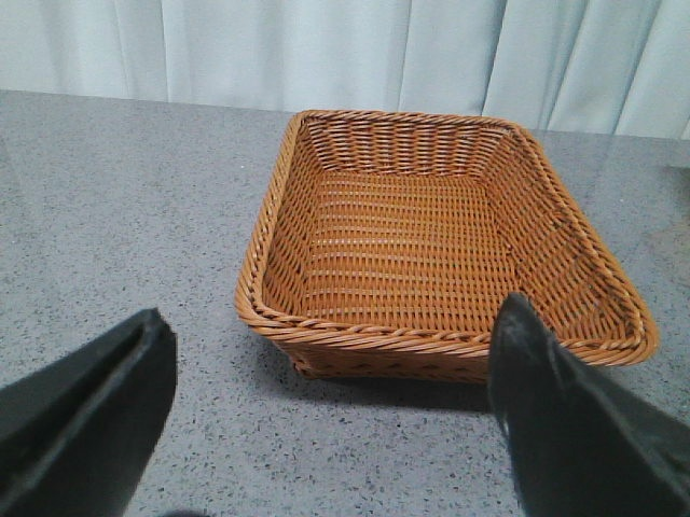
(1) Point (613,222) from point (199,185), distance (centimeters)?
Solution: Straight line: 41.8 cm.
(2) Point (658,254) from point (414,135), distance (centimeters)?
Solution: Straight line: 25.5 cm.
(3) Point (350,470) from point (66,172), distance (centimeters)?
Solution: Straight line: 42.9 cm.
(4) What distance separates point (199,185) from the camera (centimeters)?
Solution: The camera is 53.7 cm from point (199,185).
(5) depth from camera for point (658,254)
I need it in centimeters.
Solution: 48.9 cm.
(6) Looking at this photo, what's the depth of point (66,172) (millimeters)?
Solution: That's 542 mm.
